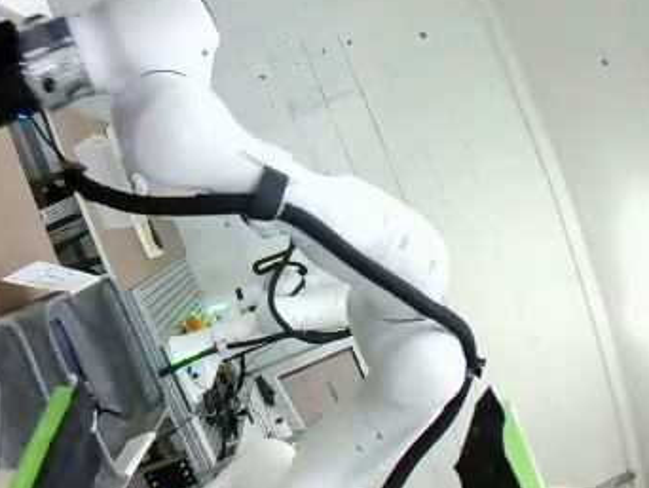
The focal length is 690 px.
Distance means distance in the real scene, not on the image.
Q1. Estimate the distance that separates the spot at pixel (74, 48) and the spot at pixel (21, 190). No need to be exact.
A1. roughly 0.52 m

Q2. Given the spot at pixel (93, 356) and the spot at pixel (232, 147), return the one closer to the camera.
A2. the spot at pixel (232, 147)

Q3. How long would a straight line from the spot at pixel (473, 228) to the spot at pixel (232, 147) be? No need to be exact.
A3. roughly 3.13 m

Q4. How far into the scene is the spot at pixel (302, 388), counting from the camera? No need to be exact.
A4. roughly 2.96 m

